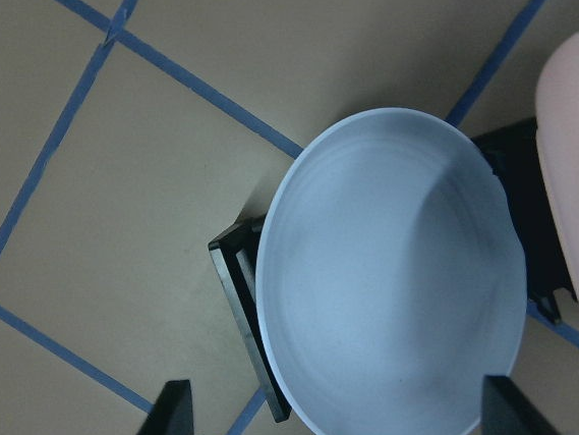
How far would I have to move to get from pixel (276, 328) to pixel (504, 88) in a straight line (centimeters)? ~21.5 cm
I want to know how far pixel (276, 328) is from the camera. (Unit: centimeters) ~27.4 cm
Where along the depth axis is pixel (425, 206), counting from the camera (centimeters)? ~29.8 cm
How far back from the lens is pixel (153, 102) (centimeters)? ~33.2 cm
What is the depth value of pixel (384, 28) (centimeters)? ~30.9 cm
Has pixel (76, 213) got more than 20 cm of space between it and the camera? yes
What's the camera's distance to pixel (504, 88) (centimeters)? ~30.9 cm
